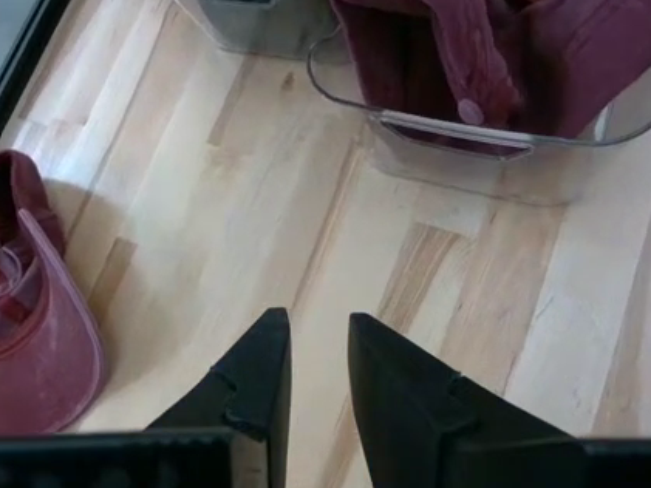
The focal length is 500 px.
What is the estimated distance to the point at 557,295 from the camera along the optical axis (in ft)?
1.011

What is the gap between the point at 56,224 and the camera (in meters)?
0.398

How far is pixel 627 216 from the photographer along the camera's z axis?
31.2 centimetres

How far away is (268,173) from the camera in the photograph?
0.377 metres

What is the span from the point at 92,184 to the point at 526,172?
34.0 centimetres

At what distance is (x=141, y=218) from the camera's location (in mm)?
393

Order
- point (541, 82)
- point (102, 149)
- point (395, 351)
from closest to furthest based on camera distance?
point (395, 351)
point (541, 82)
point (102, 149)

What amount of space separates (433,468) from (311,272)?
0.933ft

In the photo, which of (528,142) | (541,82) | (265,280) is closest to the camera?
(528,142)

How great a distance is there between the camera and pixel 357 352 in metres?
0.095

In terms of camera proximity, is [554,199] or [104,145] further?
[104,145]

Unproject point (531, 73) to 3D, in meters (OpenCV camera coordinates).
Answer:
(0.118, -0.099, 0.301)

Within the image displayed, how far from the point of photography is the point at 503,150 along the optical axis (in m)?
0.257

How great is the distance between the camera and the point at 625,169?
320 millimetres

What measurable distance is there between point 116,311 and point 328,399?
7.04 inches

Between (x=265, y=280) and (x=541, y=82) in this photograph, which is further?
(x=265, y=280)

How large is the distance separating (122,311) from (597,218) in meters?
0.332

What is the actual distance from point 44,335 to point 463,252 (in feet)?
1.029

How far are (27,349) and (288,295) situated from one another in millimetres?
214

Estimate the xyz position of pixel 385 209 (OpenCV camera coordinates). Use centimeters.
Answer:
(4.0, -2.4, 34.8)

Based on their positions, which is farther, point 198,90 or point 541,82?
point 198,90

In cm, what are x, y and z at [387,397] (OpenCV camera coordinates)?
(0.9, 2.4, 8.0)

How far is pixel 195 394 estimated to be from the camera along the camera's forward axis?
0.219 feet
